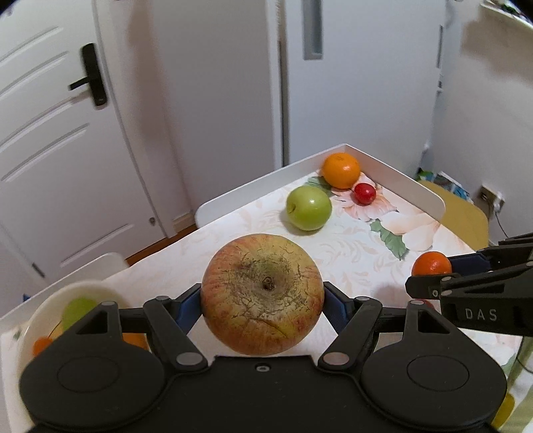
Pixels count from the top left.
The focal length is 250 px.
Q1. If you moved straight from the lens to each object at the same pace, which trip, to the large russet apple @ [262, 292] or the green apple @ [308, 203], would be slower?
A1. The green apple.

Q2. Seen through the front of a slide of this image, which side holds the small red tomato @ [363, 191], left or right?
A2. Right.

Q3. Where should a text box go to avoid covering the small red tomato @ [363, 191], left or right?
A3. Left.

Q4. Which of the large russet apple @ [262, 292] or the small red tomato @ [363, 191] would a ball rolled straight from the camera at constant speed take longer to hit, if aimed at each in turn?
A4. The small red tomato.

